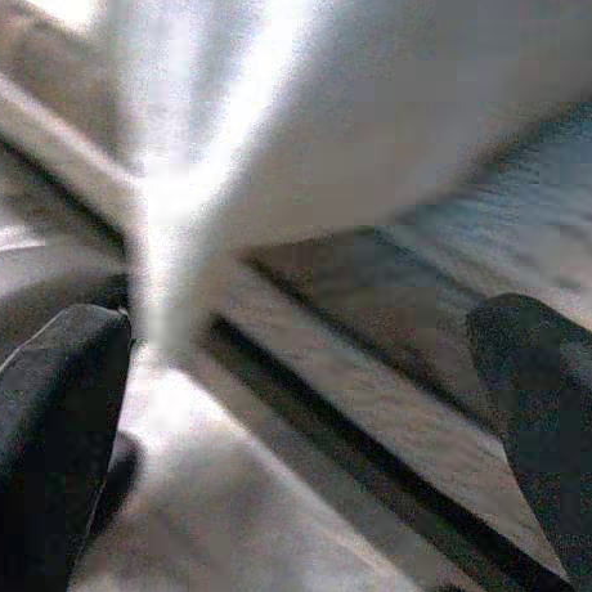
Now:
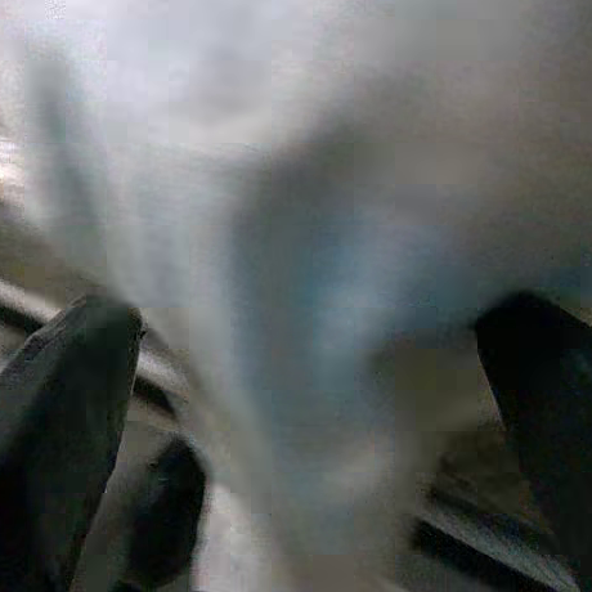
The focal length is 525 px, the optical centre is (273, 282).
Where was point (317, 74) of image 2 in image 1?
out of view
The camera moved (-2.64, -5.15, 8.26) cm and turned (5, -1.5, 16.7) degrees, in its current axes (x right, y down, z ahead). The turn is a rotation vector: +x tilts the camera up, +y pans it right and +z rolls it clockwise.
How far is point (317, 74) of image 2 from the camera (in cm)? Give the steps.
Same point in image 1: out of view, so can't triangulate
Depth ≈ 6.4 cm
